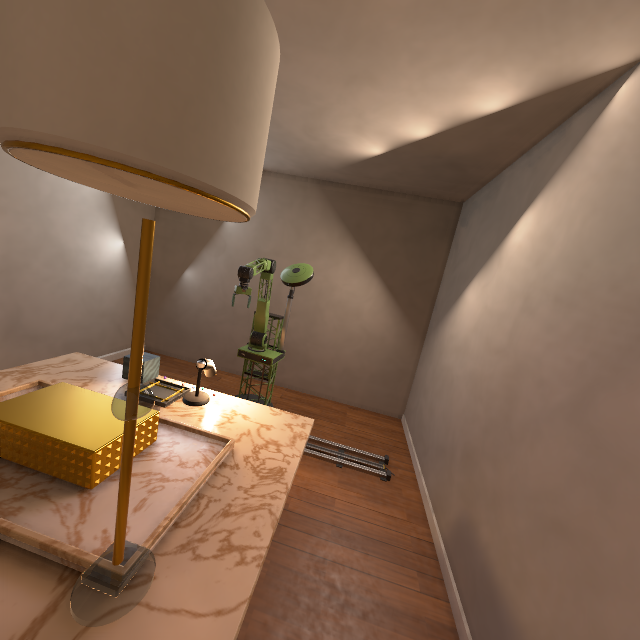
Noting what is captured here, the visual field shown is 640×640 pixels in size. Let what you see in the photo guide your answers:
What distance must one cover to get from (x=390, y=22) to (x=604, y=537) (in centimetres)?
213.9

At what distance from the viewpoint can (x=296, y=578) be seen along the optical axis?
4.990ft

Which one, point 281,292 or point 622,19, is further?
point 281,292

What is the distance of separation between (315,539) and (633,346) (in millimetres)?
1943

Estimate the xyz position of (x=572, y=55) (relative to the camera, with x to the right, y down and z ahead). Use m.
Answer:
(1.110, -1.163, 1.175)

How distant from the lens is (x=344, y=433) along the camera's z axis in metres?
3.040

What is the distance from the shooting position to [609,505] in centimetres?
85.9

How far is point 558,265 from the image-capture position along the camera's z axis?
134.3 centimetres

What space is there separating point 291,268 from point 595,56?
83.59 inches

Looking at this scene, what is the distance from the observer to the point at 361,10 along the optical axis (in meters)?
1.172

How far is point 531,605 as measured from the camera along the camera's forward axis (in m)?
1.053

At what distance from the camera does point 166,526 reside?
89.9 cm

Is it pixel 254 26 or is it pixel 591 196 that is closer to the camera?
pixel 254 26

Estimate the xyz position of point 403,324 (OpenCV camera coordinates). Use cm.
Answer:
(108.5, 5.8, 347.4)

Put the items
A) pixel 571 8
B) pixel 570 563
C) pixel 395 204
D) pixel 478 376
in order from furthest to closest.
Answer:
pixel 395 204
pixel 478 376
pixel 571 8
pixel 570 563

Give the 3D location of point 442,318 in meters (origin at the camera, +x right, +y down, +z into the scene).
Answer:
(1.353, -0.017, 2.952)

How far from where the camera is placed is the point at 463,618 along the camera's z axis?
1418 millimetres

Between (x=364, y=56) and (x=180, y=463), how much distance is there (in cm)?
220.6

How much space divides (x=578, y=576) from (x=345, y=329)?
285.3 cm

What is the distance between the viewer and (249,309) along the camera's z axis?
3792 mm

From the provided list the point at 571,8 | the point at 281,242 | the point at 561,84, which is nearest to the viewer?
the point at 571,8

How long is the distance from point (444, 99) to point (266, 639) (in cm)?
299.6

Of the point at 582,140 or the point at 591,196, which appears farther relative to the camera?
the point at 582,140
